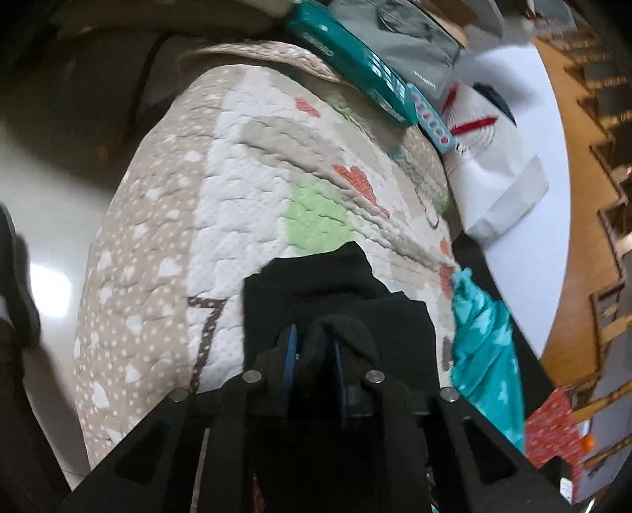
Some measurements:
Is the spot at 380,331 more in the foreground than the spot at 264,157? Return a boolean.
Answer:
true
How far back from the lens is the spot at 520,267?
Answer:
60.8 cm
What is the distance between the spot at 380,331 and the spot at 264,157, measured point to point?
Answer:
17.0 cm
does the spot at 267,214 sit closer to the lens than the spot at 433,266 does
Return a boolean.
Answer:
true
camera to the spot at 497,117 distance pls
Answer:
41.1 cm
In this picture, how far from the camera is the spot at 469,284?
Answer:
46.1 cm
